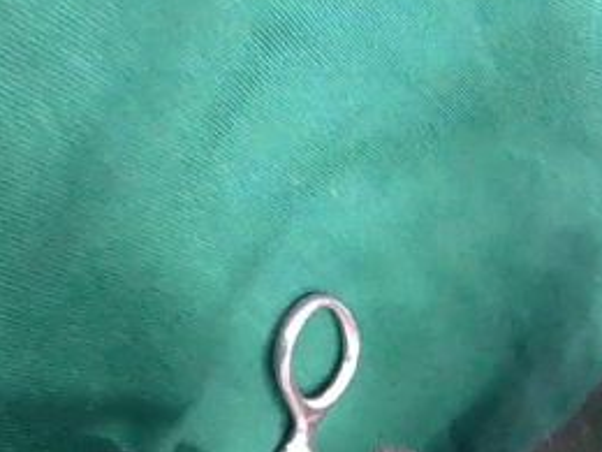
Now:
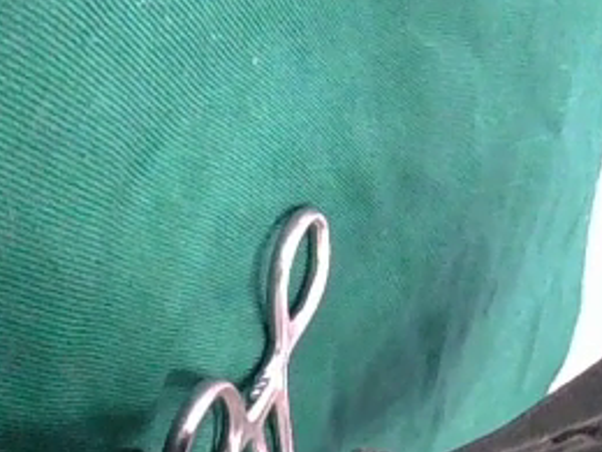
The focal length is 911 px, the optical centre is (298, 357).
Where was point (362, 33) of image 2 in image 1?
[455, 161]
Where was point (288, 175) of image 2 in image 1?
[389, 282]
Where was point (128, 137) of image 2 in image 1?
[235, 268]
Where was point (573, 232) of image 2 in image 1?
out of view
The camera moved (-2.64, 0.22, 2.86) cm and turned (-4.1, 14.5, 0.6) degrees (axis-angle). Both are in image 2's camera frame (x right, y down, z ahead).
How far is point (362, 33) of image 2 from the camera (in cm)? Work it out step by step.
In image 1: (455, 161)
Lens distortion: small
Without the rotation = (455, 161) rotated by (4.1, -14.5, -0.6) degrees = (221, 93)
Shift in x = 221 - 362 = -141 px
Pixels from centre = 221 - 298 = -77 px
Depth = (focal length * move right - pixels from centre * move ahead) / shift = (911 * (-2.64) - (-77) * 2.86) / (-141) = (-2405.04 - (-220.22)) / (-141) = -2184.82 / (-141) = 15.5 cm
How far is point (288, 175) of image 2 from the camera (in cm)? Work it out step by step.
In image 1: (389, 282)
Lens distortion: small
Without the rotation = (389, 282) rotated by (4.1, -14.5, -0.6) degrees = (156, 215)
Shift in x = 156 - 288 = -132 px
Pixels from centre = 156 - 298 = -142 px
Depth = (focal length * move right - pixels from centre * move ahead) / shift = (911 * (-2.64) - (-142) * 2.86) / (-132) = (-2405.04 - (-406.12)) / (-132) = -1998.92 / (-132) = 15.1 cm
